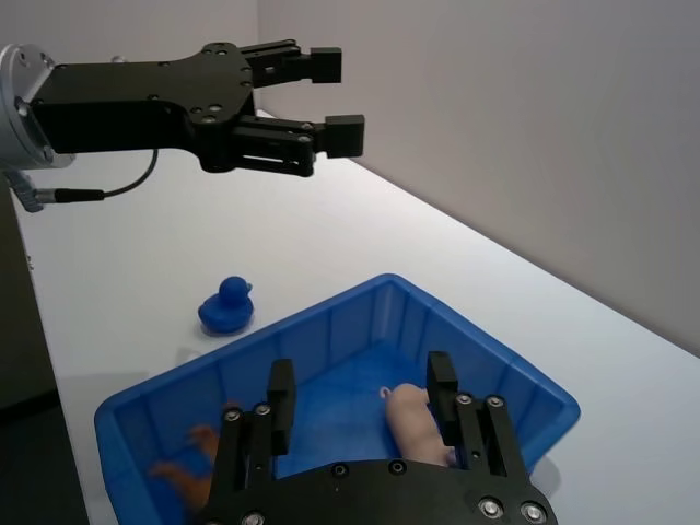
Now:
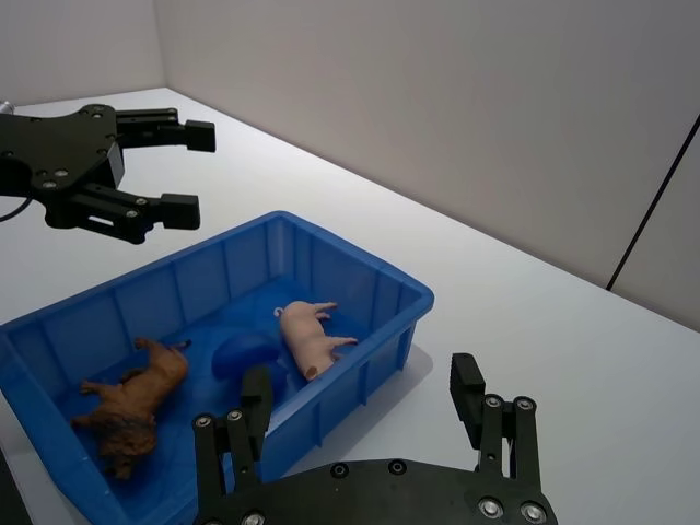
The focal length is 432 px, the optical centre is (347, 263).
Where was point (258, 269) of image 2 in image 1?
[360, 335]
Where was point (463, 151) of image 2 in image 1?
[590, 211]
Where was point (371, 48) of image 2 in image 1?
[490, 89]
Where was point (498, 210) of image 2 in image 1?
[627, 281]
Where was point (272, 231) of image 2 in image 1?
[381, 295]
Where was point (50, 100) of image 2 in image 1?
hidden
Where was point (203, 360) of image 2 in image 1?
[301, 440]
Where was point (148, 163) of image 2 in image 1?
[242, 191]
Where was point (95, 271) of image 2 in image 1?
[190, 314]
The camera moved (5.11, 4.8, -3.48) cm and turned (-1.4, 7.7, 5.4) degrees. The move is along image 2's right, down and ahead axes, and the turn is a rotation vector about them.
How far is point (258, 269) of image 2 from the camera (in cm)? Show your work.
In image 1: (360, 335)
Lens distortion: small
With the camera's turn undone = (360, 335) rotated by (1.4, -7.7, -5.4) degrees = (308, 326)
Shift in y = 326 − 269 = 57 px
Pixels from centre = 326 − 263 = 63 px
Depth = (focal length × move down − pixels from centre × move ahead) ÷ shift = (432 × 4.8 − 63 × (-3.48)) ÷ 57 = (2073.6 − (-219.24)) ÷ 57 = 2292.84 ÷ 57 = 40.2 cm
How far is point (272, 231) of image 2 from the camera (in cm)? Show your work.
In image 1: (381, 295)
Lens distortion: small
With the camera's turn undone = (381, 295) rotated by (1.4, -7.7, -5.4) degrees = (325, 284)
Shift in x = 325 − 272 = 53 px
Pixels from centre = 325 − 347 = -22 px
Depth = (focal length × move right − pixels from centre × move ahead) ÷ shift = (432 × 5.11 − (-22) × (-3.48)) ÷ 53 = (2207.52 − 76.56) ÷ 53 = 2130.96 ÷ 53 = 40.2 cm
